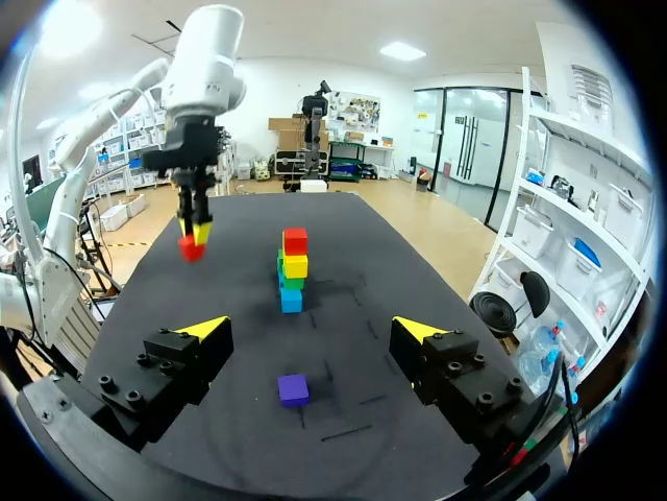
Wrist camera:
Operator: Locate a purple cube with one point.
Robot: (x=294, y=389)
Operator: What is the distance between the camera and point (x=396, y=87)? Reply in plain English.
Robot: From where the picture was taken, point (x=396, y=87) is about 3.72 metres away.
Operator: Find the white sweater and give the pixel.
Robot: There isn't a white sweater in this view.
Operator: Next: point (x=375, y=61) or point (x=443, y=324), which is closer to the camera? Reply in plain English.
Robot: In the depth comparison of point (x=375, y=61) and point (x=443, y=324), the closer one is point (x=443, y=324).
